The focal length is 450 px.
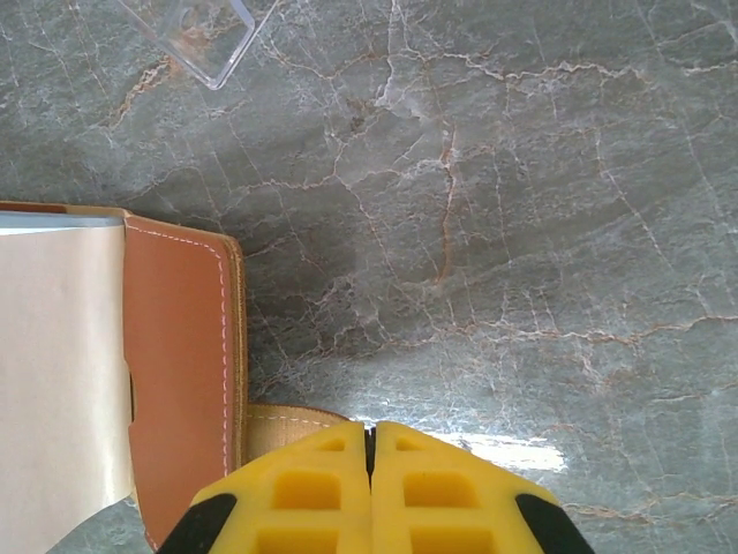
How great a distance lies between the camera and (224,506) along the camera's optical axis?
2.39 inches

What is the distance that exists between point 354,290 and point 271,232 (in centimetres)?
3.1

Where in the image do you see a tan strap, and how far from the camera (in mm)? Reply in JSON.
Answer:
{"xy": [287, 419], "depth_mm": 135}

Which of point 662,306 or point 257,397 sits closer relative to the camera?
point 662,306

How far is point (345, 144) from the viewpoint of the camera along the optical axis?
129 mm

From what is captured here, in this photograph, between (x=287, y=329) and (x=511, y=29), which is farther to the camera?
(x=287, y=329)

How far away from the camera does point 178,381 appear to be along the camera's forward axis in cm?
11.1

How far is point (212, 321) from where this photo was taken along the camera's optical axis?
10.2cm

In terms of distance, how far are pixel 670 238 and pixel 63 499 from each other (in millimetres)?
182

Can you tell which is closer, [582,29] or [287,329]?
[582,29]

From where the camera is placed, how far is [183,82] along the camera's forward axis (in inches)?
5.33

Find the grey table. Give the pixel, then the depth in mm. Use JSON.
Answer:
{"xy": [518, 232], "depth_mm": 123}

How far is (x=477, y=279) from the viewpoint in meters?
0.128

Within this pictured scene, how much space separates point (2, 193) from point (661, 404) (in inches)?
8.70

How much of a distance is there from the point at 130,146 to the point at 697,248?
16.7 centimetres

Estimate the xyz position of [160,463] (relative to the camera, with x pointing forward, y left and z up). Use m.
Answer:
(0.123, 0.058, -0.052)

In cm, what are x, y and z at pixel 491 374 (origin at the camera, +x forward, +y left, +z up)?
(13.2, -3.5, -3.0)

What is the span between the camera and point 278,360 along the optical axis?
145mm

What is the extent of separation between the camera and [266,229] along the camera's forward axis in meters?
0.138
